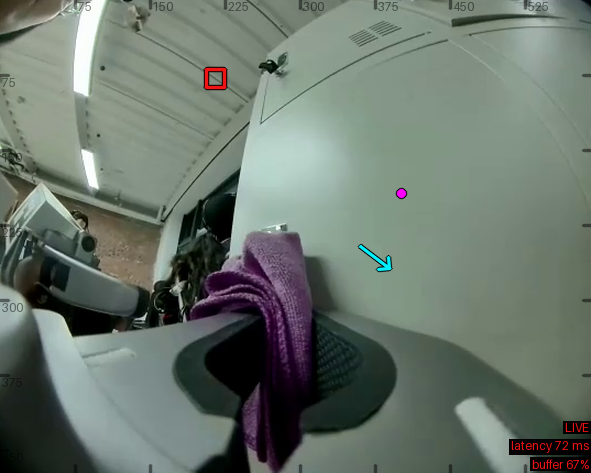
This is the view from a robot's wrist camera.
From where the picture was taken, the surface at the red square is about 113.1 cm away.
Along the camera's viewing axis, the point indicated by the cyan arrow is 8.6 cm out.
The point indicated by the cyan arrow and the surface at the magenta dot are 4.6 cm apart.
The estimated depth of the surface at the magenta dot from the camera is 8.9 cm.
